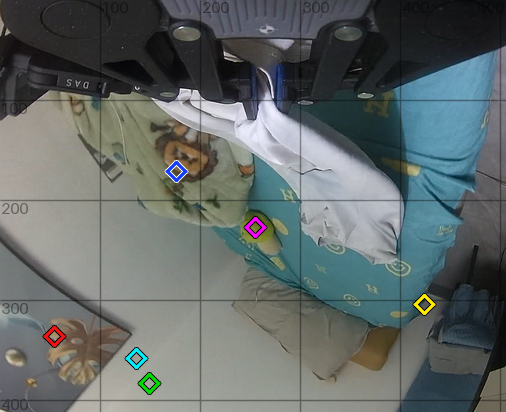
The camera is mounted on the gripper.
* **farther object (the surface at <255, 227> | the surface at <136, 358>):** the surface at <136, 358>
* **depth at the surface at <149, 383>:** 137.3 cm
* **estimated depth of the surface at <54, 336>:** 96.2 cm
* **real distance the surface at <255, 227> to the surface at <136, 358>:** 121.4 cm
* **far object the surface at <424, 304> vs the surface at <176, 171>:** the surface at <424, 304>
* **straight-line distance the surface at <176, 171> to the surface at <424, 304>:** 135.2 cm
